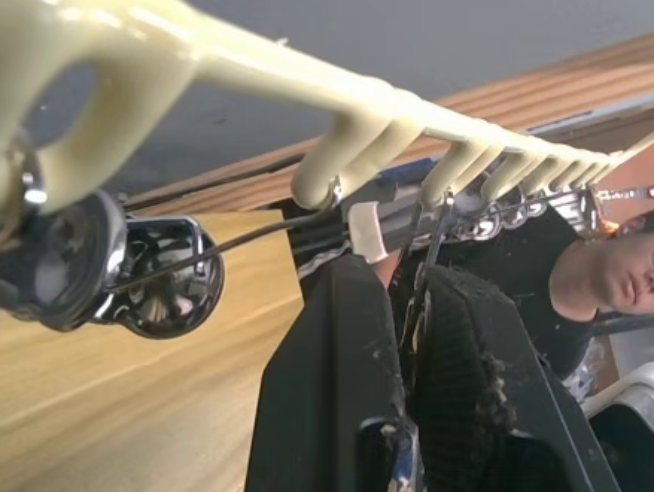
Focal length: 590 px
Operator: How far does the camera sit from the clip there at x=413, y=322? I need it in inches. Round it.
Robot: 4
Operator: Work out how far the spot at x=641, y=291 is from the camera's viewpoint. I need it in inches. Round it.
Robot: 36
Operator: Between the clip there at x=413, y=322 and the person at x=620, y=282, what's the distance? I need it in inches. Round it.
Robot: 37
Operator: In terms of depth, which comes first from the camera: the spot at x=55, y=202 or the person at x=620, y=282?
Robot: spot at x=55, y=202
Operator: Tell me how far into the scene the spot at x=234, y=41 sits, measured from the camera. I need it in inches. Round it.
Robot: 3
Operator: Distance of the spot at x=118, y=146 from the lens? I need it in inches. Round it.
Robot: 3
